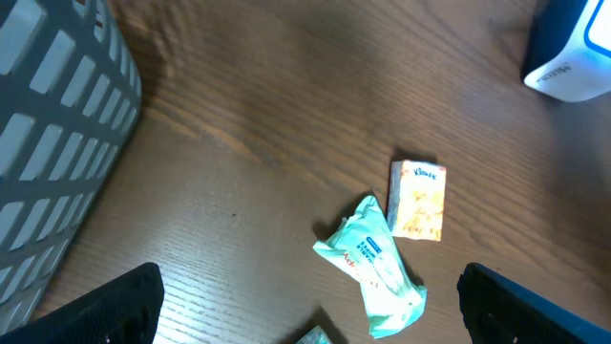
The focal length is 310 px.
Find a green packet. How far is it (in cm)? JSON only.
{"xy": [359, 248], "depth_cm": 27.6}
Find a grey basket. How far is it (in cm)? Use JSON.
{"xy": [71, 90], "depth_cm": 13.6}
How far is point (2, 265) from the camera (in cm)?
14.6
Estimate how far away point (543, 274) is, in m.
0.359
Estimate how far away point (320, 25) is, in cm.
31.8
